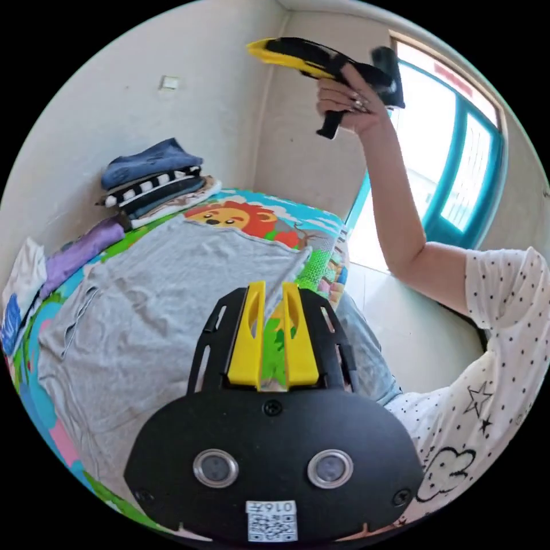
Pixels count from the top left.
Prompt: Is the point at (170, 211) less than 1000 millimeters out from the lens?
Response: Yes.

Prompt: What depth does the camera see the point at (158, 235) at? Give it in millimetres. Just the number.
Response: 461

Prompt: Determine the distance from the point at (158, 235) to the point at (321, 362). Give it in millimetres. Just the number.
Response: 620

